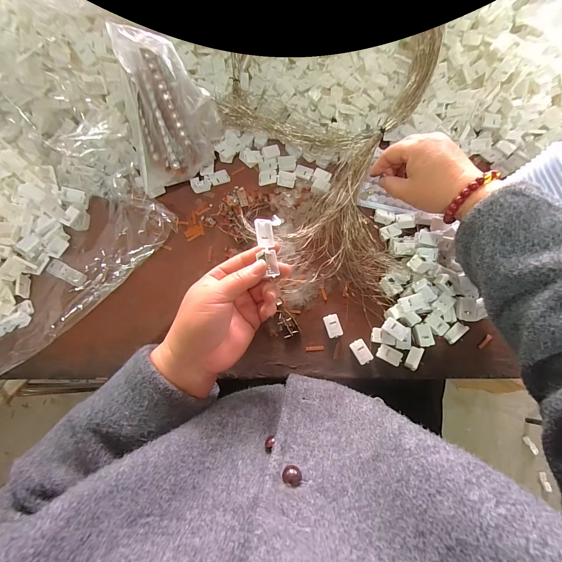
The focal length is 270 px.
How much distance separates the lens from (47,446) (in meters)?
0.236

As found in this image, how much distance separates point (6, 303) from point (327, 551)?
42.0cm

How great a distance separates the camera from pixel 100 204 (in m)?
0.389

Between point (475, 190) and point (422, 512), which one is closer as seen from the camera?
point (422, 512)

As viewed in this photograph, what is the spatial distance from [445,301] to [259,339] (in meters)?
0.229

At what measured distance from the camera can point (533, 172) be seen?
32.2cm

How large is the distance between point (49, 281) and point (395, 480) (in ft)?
1.419

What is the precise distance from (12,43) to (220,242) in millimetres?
381

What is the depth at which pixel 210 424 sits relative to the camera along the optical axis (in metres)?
0.234

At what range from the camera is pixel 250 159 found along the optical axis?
1.330ft

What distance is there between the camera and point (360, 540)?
0.162 m

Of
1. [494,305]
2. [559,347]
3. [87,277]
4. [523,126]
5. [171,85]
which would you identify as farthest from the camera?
[523,126]

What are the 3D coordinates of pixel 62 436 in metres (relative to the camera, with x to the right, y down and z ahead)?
(-0.190, 0.135, 0.238)

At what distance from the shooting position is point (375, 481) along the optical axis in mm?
182

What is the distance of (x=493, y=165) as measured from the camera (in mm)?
424

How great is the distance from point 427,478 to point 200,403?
0.596 feet

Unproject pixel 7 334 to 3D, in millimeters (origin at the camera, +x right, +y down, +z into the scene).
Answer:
(-332, 65, 332)

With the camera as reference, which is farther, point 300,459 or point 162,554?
point 300,459

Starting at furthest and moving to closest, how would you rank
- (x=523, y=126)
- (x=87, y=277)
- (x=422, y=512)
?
(x=523, y=126) > (x=87, y=277) > (x=422, y=512)

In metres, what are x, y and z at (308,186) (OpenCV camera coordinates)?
(0.040, -0.140, 0.408)

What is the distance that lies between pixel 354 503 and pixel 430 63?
49.9 cm

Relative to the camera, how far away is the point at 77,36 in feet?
1.271

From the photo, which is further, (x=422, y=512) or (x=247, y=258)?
(x=247, y=258)
